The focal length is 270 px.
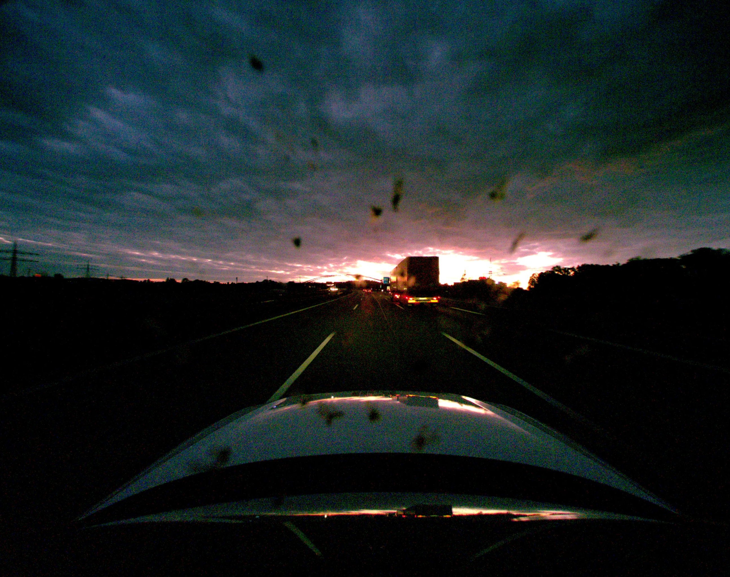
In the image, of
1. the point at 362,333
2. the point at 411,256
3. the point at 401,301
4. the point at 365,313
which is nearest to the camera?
the point at 362,333

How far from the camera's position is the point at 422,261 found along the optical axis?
2012 centimetres

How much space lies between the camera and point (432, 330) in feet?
31.4

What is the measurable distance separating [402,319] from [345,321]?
2728 mm

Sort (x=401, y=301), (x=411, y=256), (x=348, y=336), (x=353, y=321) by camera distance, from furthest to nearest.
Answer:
1. (x=401, y=301)
2. (x=411, y=256)
3. (x=353, y=321)
4. (x=348, y=336)

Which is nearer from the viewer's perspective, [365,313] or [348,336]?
[348,336]

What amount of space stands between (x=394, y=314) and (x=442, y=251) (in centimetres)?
727

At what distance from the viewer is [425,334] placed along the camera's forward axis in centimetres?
885

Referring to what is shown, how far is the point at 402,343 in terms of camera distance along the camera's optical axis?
24.7 feet

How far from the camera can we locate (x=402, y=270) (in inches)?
956

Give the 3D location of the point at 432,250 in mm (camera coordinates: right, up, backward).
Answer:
(4601, 2669, -20111)

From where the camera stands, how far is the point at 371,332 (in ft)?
30.3

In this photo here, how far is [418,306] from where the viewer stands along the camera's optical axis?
21876 millimetres

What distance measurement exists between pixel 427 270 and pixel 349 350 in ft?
47.5

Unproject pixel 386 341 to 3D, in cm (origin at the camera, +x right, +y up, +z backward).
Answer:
(47, -152, -766)

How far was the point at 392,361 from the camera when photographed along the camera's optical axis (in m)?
5.56

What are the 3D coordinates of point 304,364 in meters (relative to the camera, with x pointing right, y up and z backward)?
(-1.30, -1.52, -5.45)

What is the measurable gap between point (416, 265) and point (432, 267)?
1214mm

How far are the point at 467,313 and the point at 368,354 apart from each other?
1044 centimetres

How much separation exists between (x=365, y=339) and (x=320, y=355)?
2.21 m

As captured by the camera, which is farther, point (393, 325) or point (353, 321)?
point (353, 321)

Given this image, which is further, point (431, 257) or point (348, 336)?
point (431, 257)

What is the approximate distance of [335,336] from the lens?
343 inches
